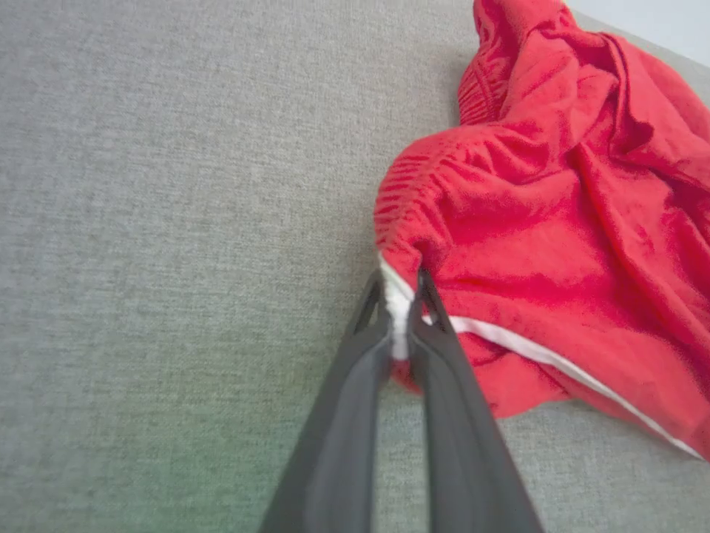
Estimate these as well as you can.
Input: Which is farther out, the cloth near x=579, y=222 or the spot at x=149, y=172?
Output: The cloth near x=579, y=222
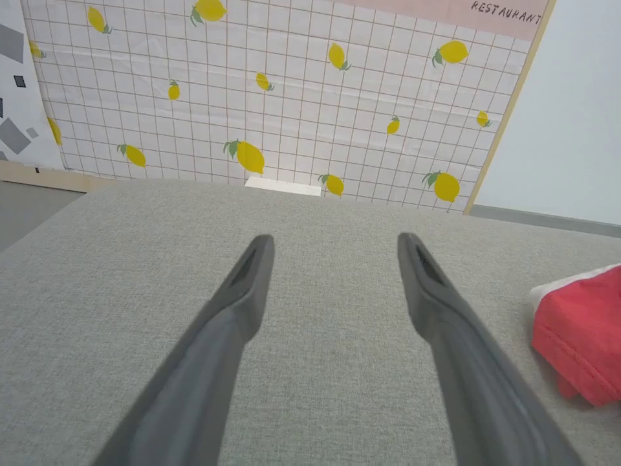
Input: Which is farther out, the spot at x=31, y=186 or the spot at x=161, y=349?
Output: The spot at x=31, y=186
